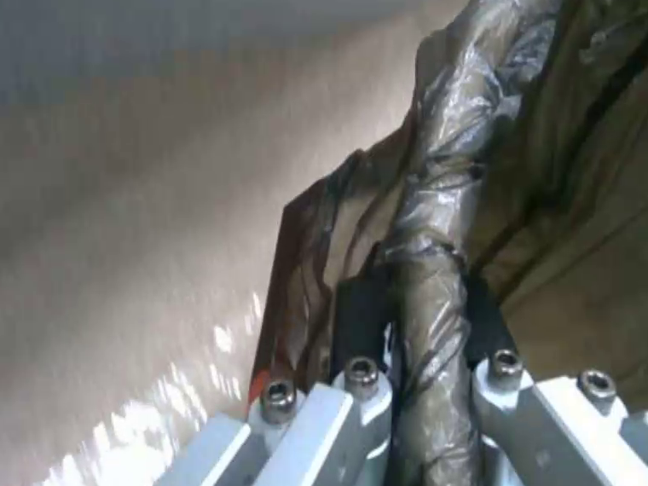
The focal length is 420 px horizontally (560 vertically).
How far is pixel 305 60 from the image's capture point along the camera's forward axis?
45.9 cm

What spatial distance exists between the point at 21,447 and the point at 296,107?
29.8 cm

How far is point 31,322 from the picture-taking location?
24.4 cm

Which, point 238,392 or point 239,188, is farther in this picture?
point 239,188

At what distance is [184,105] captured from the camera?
1.199 feet

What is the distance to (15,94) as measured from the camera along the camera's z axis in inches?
11.64

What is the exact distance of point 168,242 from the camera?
29.8 cm

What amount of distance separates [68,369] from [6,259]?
6.7 cm

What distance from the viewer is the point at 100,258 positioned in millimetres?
276

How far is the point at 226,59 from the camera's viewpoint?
40.8cm

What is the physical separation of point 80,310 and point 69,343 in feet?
0.05

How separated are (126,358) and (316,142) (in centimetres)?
22.7

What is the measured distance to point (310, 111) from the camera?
0.42 meters

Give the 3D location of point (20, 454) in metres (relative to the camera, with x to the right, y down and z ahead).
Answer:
(-0.151, 0.079, 0.213)

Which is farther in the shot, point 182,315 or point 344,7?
point 344,7

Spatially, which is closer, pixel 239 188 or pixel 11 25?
pixel 11 25

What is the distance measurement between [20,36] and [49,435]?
0.18 metres

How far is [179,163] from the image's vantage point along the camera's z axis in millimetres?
335

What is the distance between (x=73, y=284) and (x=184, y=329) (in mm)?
68

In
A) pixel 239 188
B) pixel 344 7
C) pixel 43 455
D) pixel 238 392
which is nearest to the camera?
pixel 43 455

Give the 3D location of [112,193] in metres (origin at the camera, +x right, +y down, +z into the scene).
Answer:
(-0.148, -0.026, 0.303)

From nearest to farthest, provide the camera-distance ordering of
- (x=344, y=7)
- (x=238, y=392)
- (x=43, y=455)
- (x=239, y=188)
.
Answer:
(x=43, y=455), (x=238, y=392), (x=239, y=188), (x=344, y=7)

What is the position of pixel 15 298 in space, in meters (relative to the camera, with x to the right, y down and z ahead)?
(-0.176, 0.024, 0.248)
